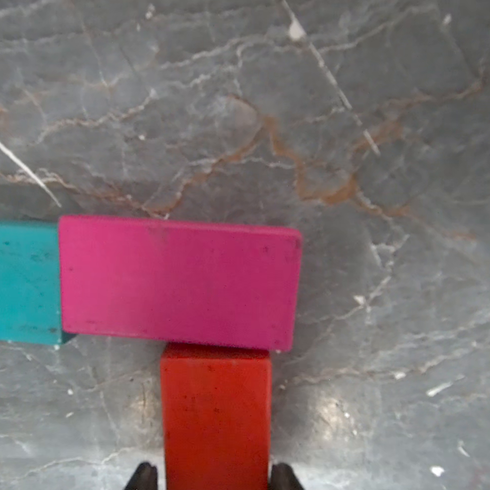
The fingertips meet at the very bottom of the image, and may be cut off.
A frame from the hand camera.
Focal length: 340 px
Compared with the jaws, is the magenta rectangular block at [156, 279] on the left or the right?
Left.
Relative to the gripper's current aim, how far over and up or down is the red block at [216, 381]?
Left by 0.2cm, then up by 2.8cm.
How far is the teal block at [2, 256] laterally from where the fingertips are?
Left by 5.7cm.
